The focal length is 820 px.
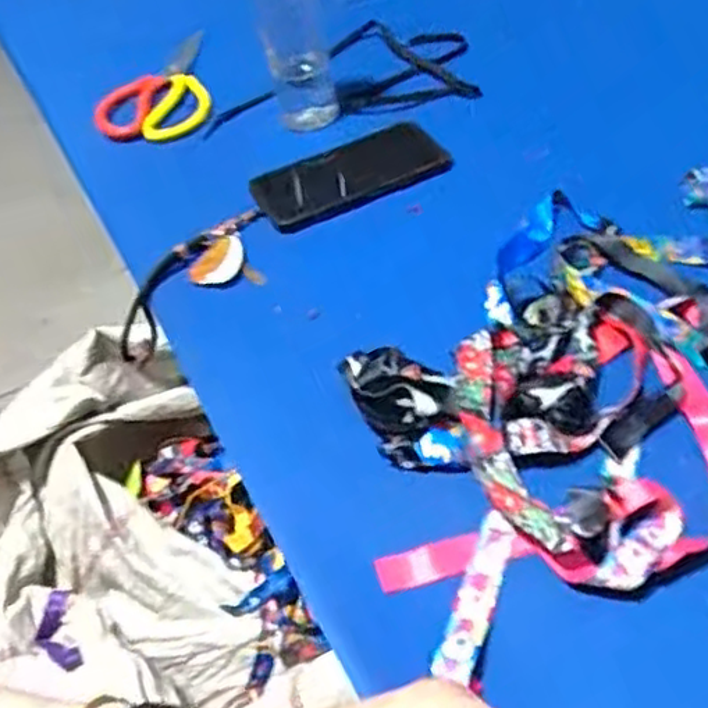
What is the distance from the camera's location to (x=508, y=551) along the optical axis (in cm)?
45.8

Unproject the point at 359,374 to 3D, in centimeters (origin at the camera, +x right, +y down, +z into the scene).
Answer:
(0.4, 1.3, 52.3)

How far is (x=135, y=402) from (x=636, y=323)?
2.183 feet

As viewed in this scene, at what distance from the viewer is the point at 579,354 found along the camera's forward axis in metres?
0.539

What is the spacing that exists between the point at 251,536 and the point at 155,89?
19.59 inches

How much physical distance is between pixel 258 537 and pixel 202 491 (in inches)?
3.61

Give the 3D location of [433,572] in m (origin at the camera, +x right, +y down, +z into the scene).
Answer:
(0.044, 0.119, 0.454)

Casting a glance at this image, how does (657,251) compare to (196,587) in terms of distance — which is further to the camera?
(196,587)

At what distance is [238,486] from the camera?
943 mm

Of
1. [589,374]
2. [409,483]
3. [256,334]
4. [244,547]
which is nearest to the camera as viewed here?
[589,374]

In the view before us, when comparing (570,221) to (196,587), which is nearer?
(570,221)

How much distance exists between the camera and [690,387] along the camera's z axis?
1.686 ft

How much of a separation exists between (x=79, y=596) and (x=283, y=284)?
20.35 inches

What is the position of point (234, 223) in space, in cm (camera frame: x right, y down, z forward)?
(-9.8, -10.7, 66.5)

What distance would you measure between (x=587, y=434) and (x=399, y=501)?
0.334 meters

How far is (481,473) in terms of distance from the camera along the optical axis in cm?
45.8

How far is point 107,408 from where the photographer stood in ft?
3.263

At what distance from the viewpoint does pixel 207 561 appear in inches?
38.02

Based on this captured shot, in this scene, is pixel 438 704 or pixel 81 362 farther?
pixel 81 362

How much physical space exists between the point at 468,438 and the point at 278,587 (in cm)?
49.6

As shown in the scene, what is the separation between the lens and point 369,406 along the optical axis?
52.4 centimetres

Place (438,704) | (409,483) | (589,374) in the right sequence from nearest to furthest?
1. (438,704)
2. (589,374)
3. (409,483)

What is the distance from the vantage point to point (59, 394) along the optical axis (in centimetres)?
95.3
